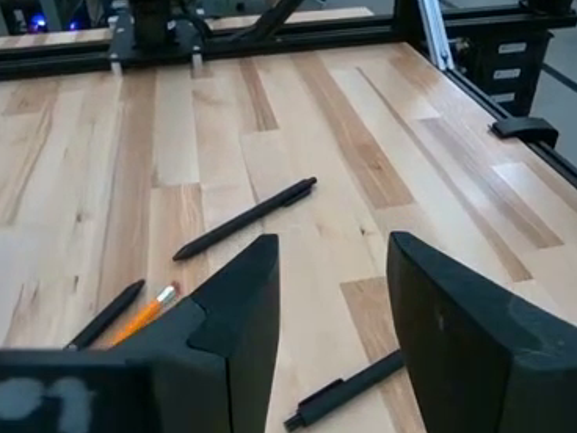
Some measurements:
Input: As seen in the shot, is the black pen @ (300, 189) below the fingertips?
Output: No.
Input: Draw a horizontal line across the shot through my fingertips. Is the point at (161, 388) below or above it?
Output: The point at (161, 388) appears below the fingertips in the shot.
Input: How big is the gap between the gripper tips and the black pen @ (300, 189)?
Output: Around 32.9cm, I'd say.
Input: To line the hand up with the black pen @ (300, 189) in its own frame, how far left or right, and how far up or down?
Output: The gripper should go 0.4cm left and 11.1cm down.
